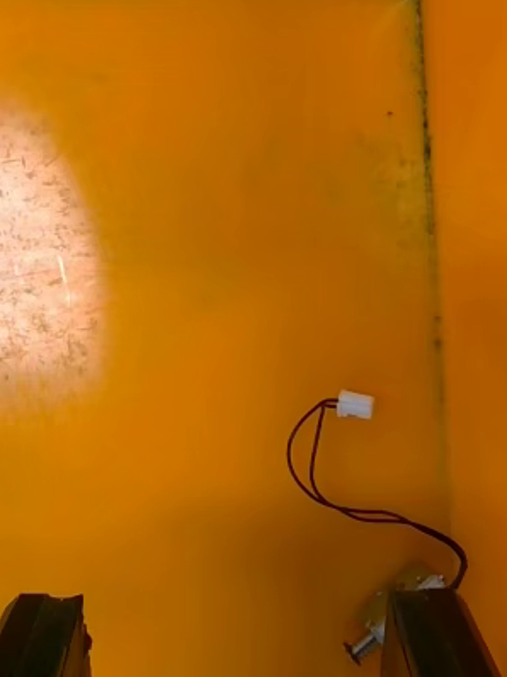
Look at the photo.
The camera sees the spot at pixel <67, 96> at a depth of 15.4cm.
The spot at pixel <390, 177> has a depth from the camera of 16.5cm.
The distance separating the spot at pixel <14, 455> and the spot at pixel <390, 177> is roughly 11.3cm.
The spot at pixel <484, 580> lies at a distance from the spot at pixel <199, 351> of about 8.6cm.
